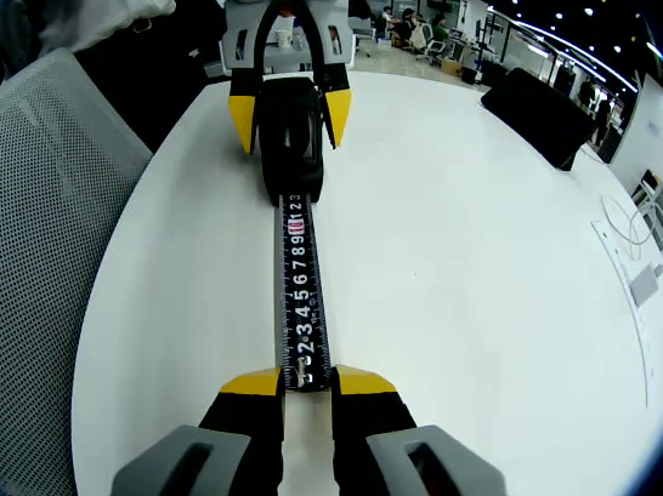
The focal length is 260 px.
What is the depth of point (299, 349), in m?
0.12
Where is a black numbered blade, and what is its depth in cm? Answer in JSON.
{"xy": [302, 314], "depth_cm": 13.6}
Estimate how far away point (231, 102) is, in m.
0.16
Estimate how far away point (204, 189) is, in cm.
21.6
